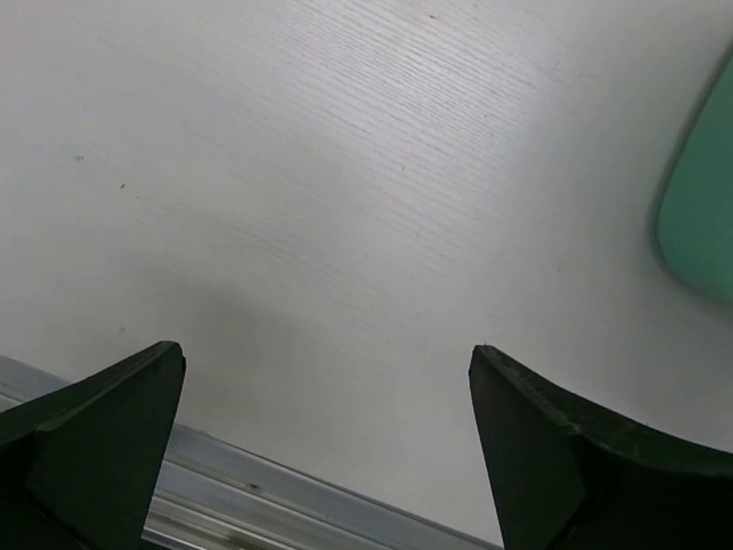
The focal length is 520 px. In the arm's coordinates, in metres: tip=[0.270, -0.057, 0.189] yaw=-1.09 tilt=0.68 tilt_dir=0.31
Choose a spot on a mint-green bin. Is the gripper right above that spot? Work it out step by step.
Mint-green bin: pixel (717, 217)
Going straight down, the gripper lands at: (297, 261)
Error right in the picture ≈ 0.225 m
Error up in the picture ≈ 0.030 m
Picture right, in the arm's axes = (cos(yaw), sin(yaw)) = (cos(-1.09), sin(-1.09)) = (0.462, -0.887)
Picture up, in the arm's axes = (-sin(yaw), cos(yaw)) = (0.887, 0.462)
Move = error right × picture right + error up × picture up = 0.225 × (0.462, -0.887) + 0.030 × (0.887, 0.462) = (0.131, -0.186) m
Goal = tip + move = (0.270, -0.057) + (0.131, -0.186) = (0.401, -0.243) m
Length of the move = √(0.131² + (-0.186)²) = 0.228 m
Lined up (within 0.02 m)? 0.228 ≥ 0.02, so no
